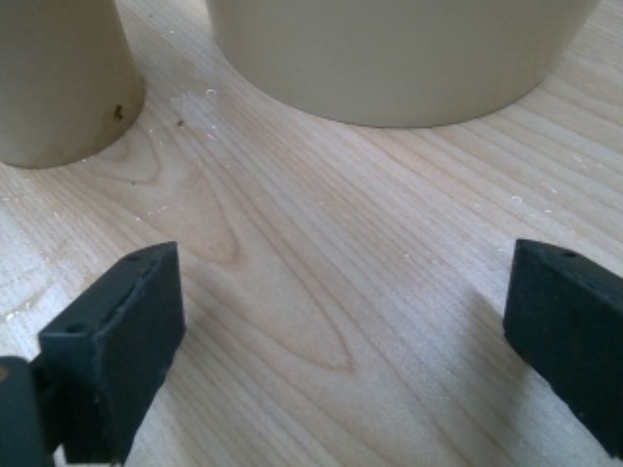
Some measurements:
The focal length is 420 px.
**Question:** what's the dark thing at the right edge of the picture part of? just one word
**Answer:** gripper

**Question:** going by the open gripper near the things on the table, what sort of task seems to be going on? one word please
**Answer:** manipulation

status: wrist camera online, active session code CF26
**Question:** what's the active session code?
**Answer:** it's CF26

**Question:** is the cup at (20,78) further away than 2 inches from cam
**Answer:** yes

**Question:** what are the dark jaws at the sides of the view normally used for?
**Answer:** they're used for gripping and picking things up.

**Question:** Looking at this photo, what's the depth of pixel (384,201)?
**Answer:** 4.7 inches

